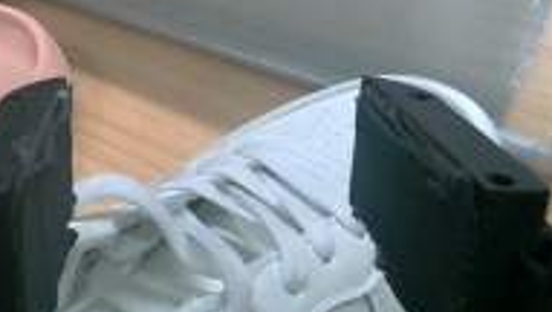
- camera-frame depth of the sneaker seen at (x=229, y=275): 5 inches.
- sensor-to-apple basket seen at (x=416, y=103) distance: Not in the image.
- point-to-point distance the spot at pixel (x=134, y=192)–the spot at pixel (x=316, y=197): 2 inches.
